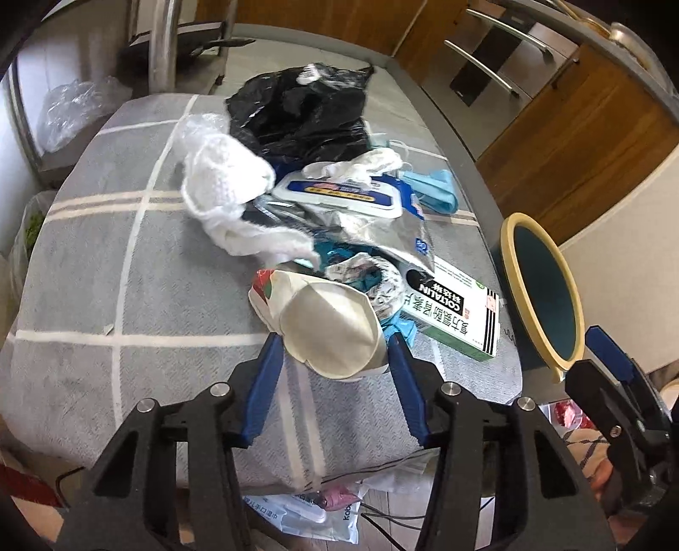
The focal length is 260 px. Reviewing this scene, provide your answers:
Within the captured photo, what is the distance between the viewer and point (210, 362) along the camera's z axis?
146 mm

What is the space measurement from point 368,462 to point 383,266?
0.450 feet

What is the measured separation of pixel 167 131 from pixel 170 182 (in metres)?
0.09

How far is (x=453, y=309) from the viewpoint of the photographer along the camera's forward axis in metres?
0.21

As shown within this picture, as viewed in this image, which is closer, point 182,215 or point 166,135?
point 182,215

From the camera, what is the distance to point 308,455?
0.459ft

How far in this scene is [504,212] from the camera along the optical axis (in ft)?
2.10

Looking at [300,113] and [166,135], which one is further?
[166,135]

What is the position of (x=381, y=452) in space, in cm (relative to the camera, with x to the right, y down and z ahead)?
(3.2, 12.5, 15.5)

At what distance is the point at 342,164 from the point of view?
0.647 ft

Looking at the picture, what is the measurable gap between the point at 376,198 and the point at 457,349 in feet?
0.49

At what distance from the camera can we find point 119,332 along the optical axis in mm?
128

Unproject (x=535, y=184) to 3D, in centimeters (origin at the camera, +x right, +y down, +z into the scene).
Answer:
(54.3, -25.5, 52.3)

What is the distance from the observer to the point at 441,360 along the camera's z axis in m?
0.21

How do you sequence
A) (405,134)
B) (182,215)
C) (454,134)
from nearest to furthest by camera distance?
(182,215) → (405,134) → (454,134)

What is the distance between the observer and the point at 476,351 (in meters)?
0.21

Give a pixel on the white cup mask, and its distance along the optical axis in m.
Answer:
(331,331), 0.114 m

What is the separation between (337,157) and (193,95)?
0.792ft
